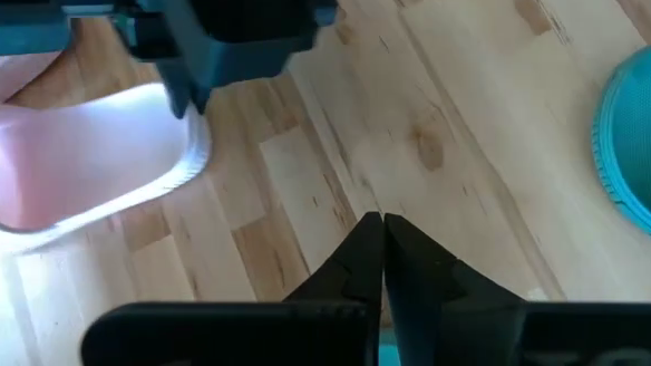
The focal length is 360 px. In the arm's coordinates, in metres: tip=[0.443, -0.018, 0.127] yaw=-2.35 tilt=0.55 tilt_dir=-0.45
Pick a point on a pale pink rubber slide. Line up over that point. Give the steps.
Pale pink rubber slide: pixel (93, 157)
Spot straight below the gripper: (410, 231)
Gap right in the image ≈ -0.249 m
Gap up in the image ≈ 0.058 m
Image right, in the arm's axes = (cos(yaw), sin(yaw)) = (cos(-2.35), sin(-2.35)) = (-0.703, -0.711)
Image up, in the arm's axes = (-sin(yaw), cos(yaw)) = (0.711, -0.703)
Move = gap right × image right + gap up × image up = -0.249 × (-0.703, -0.711) + 0.058 × (0.711, -0.703) = (0.216, 0.136) m
Target = tip + move = (0.443, -0.018) + (0.216, 0.136) = (0.659, 0.118) m
Length of the move = √(0.216² + 0.136²) = 0.255 m
Lined up before the move (within 0.02 m)? 0.255 ≥ 0.02, so no
